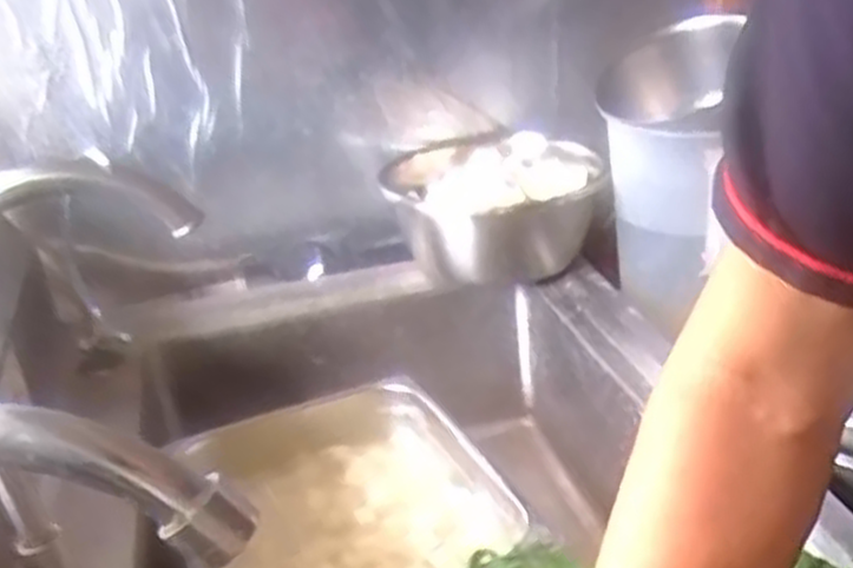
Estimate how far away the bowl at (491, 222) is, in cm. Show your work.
Opposite edges: (379, 188), (606, 175)
Real span: about 25.8 cm
Apparent span = sqrt((606 - 379)^2 + (188 - 175)^2) = 227 px
Focal length: about 940 px
Depth = focal length * real span / apparent span = 940 * 25.8 / 227 = 106.8 cm
